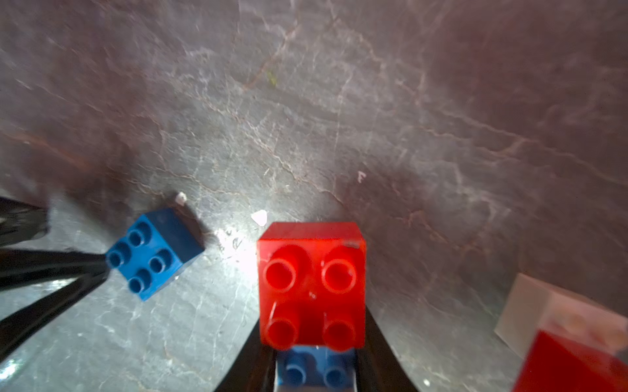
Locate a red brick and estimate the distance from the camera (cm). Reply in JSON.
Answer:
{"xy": [311, 282], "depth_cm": 6.5}

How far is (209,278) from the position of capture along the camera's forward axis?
0.13 metres

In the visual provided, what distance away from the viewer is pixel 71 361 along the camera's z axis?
0.482 feet

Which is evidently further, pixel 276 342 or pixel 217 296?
pixel 217 296

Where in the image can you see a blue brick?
(314, 368)

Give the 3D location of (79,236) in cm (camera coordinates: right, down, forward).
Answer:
(-14.5, 2.6, 13.9)

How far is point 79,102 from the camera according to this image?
0.13 m

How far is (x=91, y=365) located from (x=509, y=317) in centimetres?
25.2

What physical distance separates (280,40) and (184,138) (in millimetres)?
73

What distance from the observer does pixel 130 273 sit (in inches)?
4.50

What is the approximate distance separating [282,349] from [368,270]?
70 mm

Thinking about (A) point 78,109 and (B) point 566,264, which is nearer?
(B) point 566,264

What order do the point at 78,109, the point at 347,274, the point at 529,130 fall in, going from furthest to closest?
1. the point at 78,109
2. the point at 529,130
3. the point at 347,274

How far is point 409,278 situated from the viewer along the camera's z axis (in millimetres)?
119

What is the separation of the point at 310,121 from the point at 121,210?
4.91 inches

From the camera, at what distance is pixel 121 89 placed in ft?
0.42

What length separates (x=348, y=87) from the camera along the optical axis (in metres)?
0.11

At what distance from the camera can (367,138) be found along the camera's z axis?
0.377 feet

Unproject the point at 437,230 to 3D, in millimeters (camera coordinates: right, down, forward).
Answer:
(66, 18, 115)
